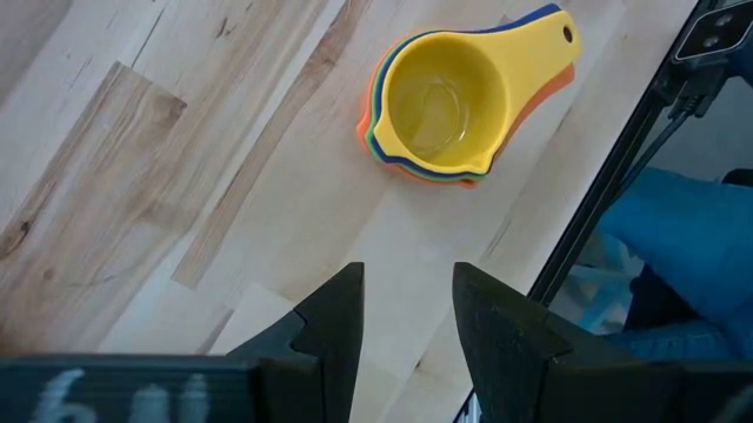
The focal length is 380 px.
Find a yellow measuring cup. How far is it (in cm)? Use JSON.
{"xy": [468, 80], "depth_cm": 21.6}
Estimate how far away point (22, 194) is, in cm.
21.2
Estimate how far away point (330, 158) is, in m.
0.25
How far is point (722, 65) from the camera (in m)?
0.27
